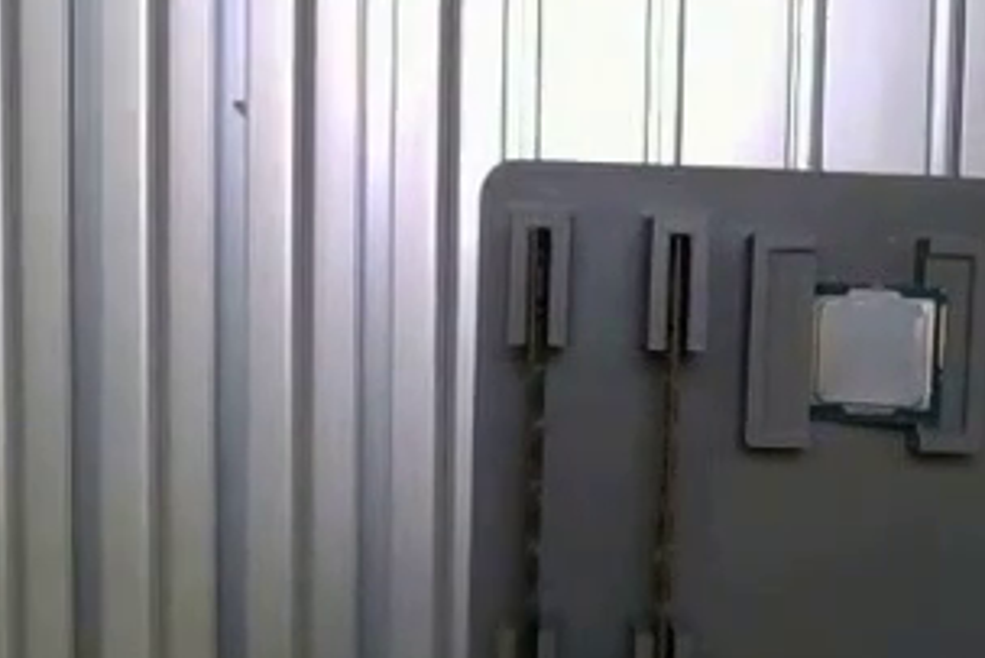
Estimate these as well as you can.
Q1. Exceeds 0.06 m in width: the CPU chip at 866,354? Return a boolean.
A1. false

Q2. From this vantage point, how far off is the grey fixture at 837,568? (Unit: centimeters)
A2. 35.6 cm

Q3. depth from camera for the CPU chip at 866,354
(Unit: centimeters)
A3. 34.4 cm

